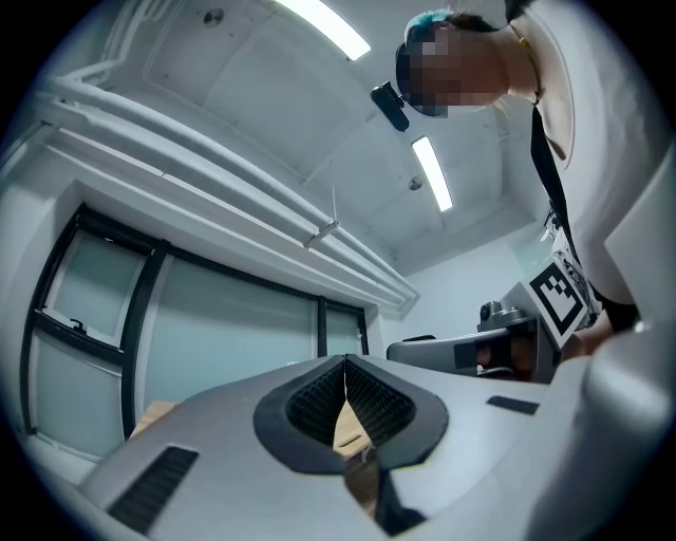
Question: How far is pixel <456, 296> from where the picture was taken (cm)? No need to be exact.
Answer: Maybe 238 cm.

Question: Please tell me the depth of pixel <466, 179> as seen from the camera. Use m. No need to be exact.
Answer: The depth is 2.05 m.

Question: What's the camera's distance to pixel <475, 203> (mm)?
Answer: It's roughly 2450 mm from the lens.

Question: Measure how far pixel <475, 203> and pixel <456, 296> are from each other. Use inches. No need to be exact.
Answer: Around 76 in.

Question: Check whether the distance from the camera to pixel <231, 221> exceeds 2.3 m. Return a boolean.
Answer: false

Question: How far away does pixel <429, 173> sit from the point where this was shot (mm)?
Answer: 1550 mm or so.

